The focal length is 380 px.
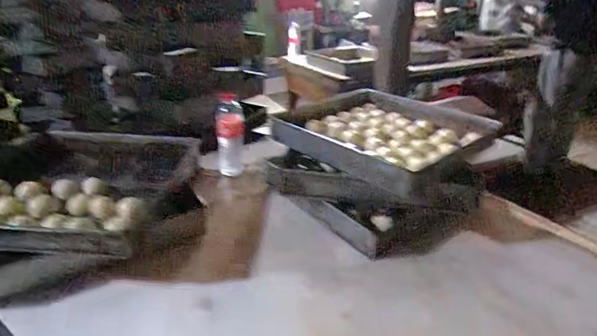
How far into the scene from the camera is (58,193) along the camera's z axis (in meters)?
0.810

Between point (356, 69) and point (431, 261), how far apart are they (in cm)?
160.8

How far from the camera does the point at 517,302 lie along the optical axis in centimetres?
67.0

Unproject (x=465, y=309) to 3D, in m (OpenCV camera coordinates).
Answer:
(0.287, 0.243, 0.657)

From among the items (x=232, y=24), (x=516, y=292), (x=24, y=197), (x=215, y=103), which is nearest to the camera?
(x=516, y=292)

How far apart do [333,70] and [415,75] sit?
23.31 inches

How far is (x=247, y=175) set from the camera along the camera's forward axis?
3.634 ft

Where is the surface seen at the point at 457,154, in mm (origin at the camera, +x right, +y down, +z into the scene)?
(318, -27, 766)

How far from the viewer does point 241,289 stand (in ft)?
2.220

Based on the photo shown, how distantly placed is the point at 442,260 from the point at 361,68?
157.8cm

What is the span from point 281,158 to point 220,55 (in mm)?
718

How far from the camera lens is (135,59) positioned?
3.930 feet

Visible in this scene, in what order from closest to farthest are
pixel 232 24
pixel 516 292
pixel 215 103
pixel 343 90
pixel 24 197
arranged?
pixel 516 292, pixel 24 197, pixel 215 103, pixel 232 24, pixel 343 90

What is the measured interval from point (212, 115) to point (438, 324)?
30.10 inches

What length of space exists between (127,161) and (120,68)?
1.430 feet

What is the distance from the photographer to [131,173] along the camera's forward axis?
958mm

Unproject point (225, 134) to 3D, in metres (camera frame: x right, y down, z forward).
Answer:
(-0.204, -0.095, 1.071)

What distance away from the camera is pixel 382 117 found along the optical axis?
1094 mm

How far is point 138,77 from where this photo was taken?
1.243 meters

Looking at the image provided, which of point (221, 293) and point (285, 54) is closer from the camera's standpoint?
point (221, 293)

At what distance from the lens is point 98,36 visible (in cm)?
130.3

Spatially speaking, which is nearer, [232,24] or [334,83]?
[232,24]
